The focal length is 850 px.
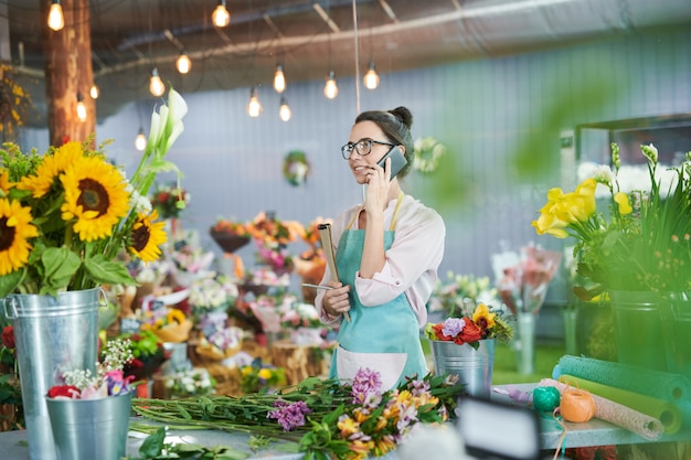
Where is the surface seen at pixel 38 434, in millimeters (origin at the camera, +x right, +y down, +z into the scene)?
(-622, 413, 1716)

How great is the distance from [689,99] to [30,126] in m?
4.37

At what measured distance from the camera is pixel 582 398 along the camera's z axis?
194 centimetres

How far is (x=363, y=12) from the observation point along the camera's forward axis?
21.4 ft

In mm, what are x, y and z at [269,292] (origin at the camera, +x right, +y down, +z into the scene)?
(-532, 443, 5969)

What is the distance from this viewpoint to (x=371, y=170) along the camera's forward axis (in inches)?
104

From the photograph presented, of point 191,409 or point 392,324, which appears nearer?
point 191,409

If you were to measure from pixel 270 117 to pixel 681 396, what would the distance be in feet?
17.3

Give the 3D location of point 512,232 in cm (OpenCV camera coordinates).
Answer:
(127, 2, 645)

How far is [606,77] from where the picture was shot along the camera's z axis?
602 centimetres

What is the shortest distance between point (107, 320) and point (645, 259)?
2.67 m

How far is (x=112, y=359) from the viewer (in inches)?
68.2

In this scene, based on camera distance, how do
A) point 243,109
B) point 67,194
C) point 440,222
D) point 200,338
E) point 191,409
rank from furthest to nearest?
point 243,109
point 200,338
point 440,222
point 191,409
point 67,194

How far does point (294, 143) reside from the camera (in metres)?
6.80

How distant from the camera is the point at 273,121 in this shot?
6754 mm

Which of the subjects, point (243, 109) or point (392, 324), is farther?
point (243, 109)

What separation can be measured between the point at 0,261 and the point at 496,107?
17.5 ft

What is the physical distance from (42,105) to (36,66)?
262 mm

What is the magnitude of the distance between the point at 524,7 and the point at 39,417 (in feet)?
17.8

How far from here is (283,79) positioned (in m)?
6.62

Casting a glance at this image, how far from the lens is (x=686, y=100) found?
18.7 feet

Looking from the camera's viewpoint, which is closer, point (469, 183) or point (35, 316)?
point (35, 316)

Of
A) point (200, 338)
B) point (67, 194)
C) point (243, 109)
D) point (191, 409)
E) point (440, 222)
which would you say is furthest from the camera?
point (243, 109)
